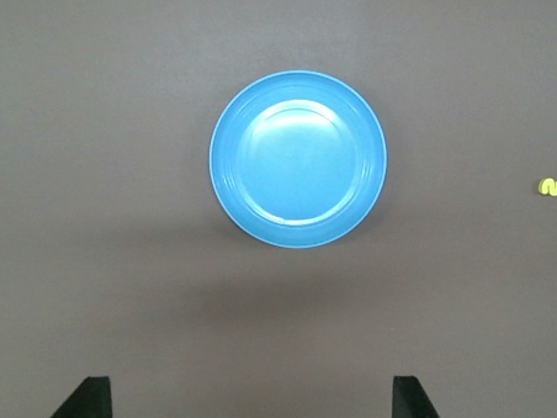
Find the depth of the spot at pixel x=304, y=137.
I'd estimate 54.3 cm.

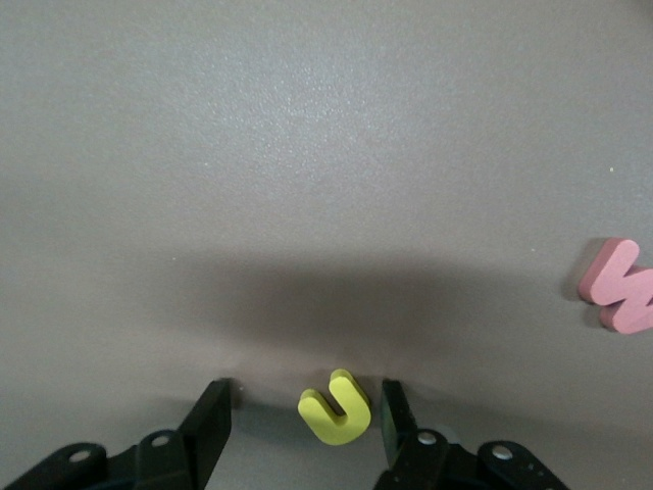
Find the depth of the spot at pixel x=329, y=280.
I'd estimate 14.9 cm.

